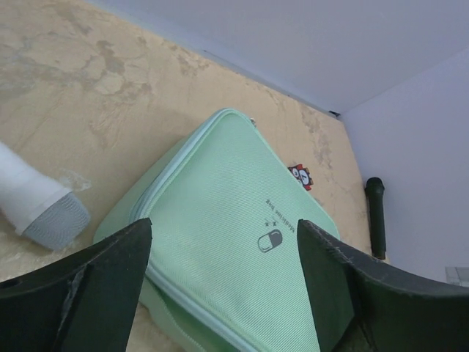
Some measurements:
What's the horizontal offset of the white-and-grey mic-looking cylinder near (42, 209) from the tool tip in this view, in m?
left 0.138 m
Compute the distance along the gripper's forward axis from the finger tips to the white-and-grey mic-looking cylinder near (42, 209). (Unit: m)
around 0.044 m
